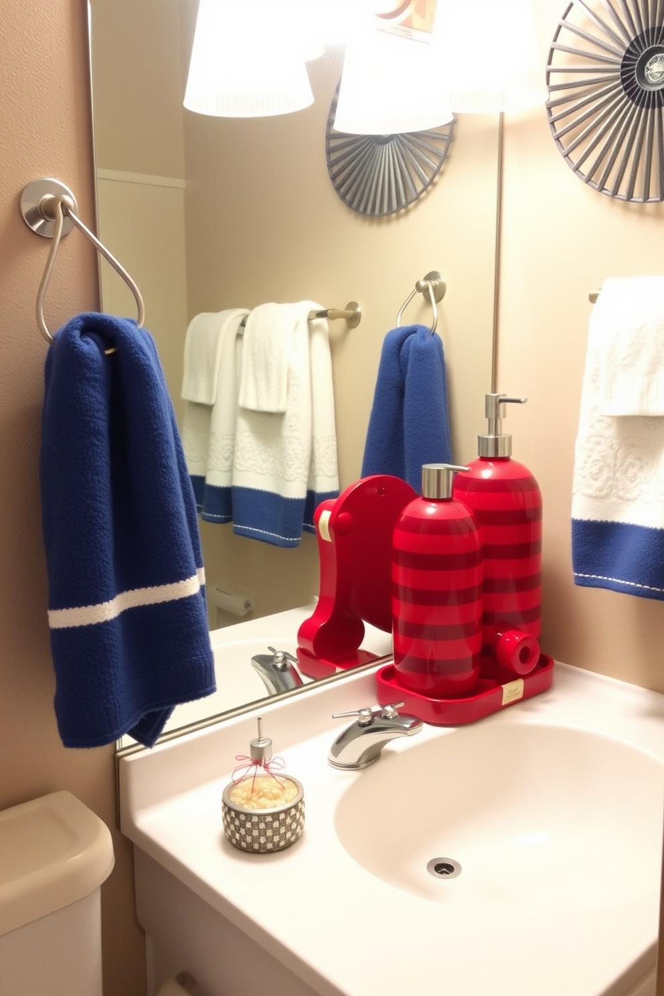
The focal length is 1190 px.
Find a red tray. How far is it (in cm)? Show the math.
Pixel: (464, 705)
Edges: (380, 703), (549, 687)
Size in pixels = √((549 − 380)² + (703 − 687)²) = 170 px
Actual size ≈ 17.7 cm
Distance = focal length × actual size / size in pixels = 1190 × 17.7 / 170 = 123.9 cm
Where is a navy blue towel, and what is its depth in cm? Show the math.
Pixel: (118, 540)
Edges: (100, 316), (142, 743)
Size in pixels = √((142 − 100)² + (743 − 316)²) = 429 px
Actual size ≈ 34.4 cm
Distance = focal length × actual size / size in pixels = 1190 × 34.4 / 429 = 95.4 cm
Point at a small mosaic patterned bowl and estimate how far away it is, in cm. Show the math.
Pixel: (264, 822)
Edges: (224, 828), (304, 818)
Size in pixels = √((304 − 224)² + (828 − 818)²) = 81 px
Actual size ≈ 6.8 cm
Distance = focal length × actual size / size in pixels = 1190 × 6.8 / 81 = 99.9 cm
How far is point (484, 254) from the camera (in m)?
1.374
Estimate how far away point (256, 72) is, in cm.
116.9
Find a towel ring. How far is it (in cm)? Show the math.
Pixel: (57, 223)
Edges: (33, 181), (114, 351)
Size in pixels = √((114 − 33)² + (351 − 181)²) = 188 px
Actual size ≈ 15.6 cm
Distance = focal length × actual size / size in pixels = 1190 × 15.6 / 188 = 98.7 cm
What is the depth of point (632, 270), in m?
1.251
